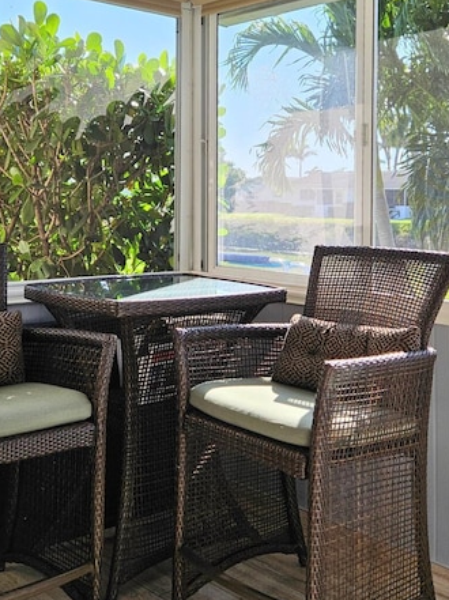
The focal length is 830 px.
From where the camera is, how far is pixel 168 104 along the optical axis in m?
3.63

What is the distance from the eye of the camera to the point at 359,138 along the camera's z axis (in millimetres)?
3053

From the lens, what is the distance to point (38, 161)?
3.19 meters

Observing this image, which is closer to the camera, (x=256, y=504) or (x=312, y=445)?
(x=312, y=445)

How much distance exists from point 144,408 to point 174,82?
1.58 m

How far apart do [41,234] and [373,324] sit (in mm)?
1358

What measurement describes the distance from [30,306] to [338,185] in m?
1.25

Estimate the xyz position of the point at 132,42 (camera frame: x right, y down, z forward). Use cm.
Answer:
(-39, -110, 347)

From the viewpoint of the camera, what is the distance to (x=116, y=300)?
2639 mm

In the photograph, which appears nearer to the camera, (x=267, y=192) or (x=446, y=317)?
(x=446, y=317)

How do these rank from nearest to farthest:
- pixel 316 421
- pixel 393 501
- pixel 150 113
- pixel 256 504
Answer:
pixel 316 421, pixel 393 501, pixel 256 504, pixel 150 113

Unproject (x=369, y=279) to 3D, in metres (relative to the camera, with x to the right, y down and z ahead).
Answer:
(0.47, -0.07, 2.70)

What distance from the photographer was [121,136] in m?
3.46

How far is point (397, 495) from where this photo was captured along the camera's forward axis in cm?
251

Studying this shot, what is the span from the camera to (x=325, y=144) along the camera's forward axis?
10.5 feet

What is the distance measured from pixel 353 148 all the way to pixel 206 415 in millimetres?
1207

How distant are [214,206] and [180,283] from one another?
61 centimetres

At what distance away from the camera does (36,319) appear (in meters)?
3.12

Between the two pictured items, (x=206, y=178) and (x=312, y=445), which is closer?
(x=312, y=445)

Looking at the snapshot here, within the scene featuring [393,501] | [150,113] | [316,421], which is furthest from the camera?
[150,113]

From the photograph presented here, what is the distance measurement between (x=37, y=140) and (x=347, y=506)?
5.84 feet

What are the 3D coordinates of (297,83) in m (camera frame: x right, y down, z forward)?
(0.29, -0.87, 3.28)

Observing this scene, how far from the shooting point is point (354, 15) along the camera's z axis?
305cm
